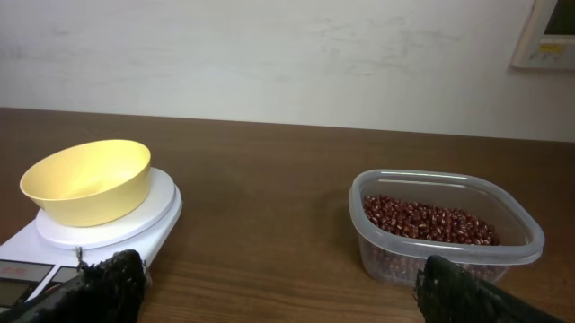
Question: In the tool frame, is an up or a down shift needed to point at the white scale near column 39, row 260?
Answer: In the end effector's frame, the vertical direction toward the white scale near column 39, row 260 is down.

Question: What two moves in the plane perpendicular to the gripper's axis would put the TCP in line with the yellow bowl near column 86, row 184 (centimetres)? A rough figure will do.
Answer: It's 24 cm left and 10 cm down in the gripper's frame.

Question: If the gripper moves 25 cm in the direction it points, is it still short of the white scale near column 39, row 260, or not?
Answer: no

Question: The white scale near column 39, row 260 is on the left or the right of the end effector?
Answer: Left, that's it.

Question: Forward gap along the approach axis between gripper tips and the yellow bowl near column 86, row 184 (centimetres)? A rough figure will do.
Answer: Around 23 cm to go.

